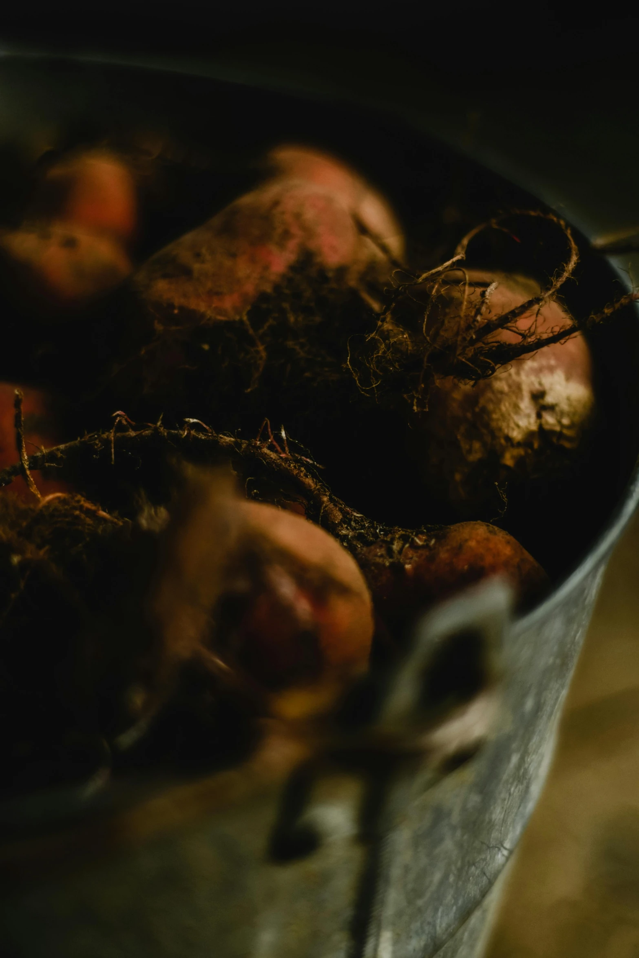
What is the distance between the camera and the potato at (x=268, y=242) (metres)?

0.512

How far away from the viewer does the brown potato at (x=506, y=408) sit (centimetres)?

47.8

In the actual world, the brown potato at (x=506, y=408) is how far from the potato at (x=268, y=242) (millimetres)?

117

